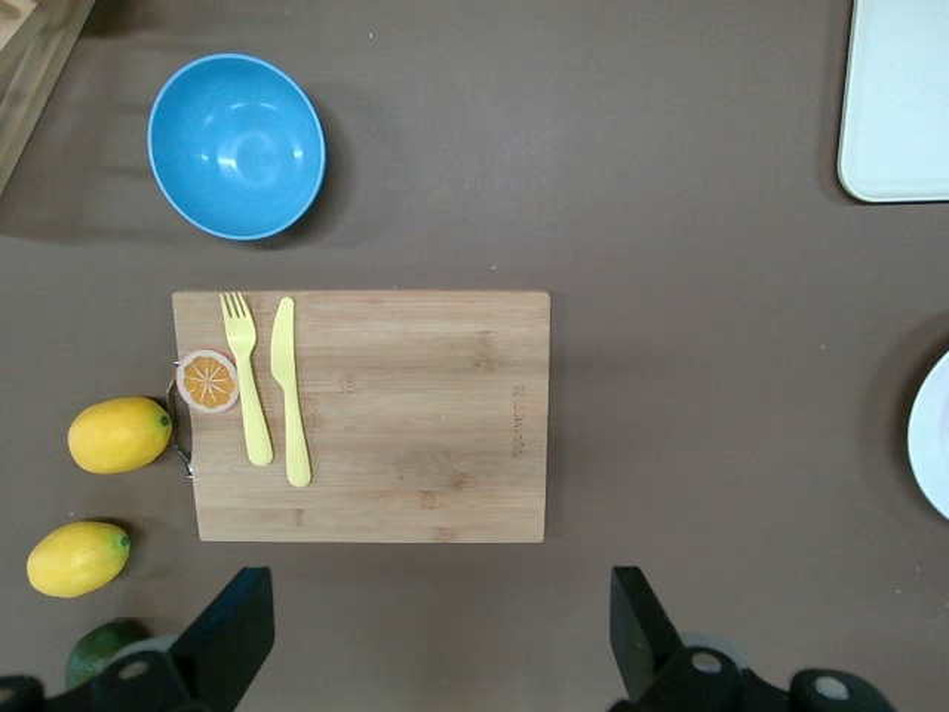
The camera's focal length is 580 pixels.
**Is the wooden cutting board at (423, 384) left or right of the robot hand? Tell me briefly.**
Left for the wooden cutting board at (423, 384).

**Tell me how much farther the gripper must advance to line up with the blue bowl at (235, 134). Tell me briefly.**
Estimated 32.2 cm.

**Could you tell me the side and height adjustment to line the gripper up with the blue bowl at (235, 134)? Answer in a sentence.**
Move 19.0 cm to the left and 22.1 cm up to align with the blue bowl at (235, 134).

**left/right + up/down from the gripper's centerline to the orange slice at (205, 378)
Tell me briefly.**
Roughly 23.3 cm to the left and 1.7 cm up.

**Does the robot need to move its hand up or down, as its camera sees things, to point at the wooden cutting board at (423, 384)? Answer in a sentence.**
It has to go up to point at the wooden cutting board at (423, 384).

